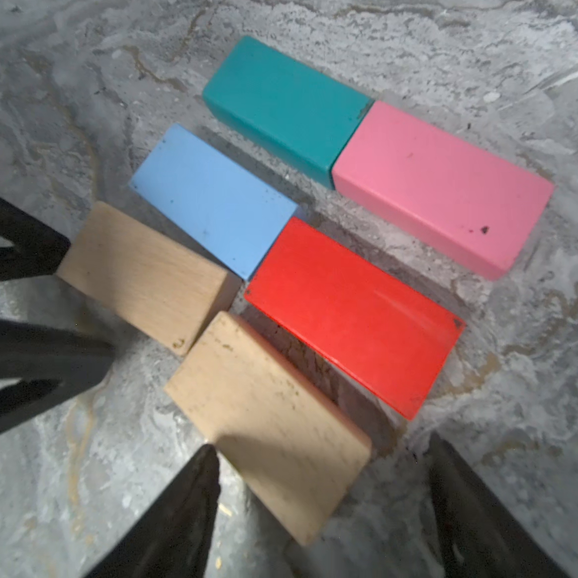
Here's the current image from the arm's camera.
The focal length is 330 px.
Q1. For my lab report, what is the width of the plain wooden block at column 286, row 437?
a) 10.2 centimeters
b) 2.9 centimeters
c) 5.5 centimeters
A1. b

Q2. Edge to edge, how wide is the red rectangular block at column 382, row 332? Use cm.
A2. 2.8 centimeters

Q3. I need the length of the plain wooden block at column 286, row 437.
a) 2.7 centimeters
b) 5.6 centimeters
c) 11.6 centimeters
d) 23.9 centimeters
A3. b

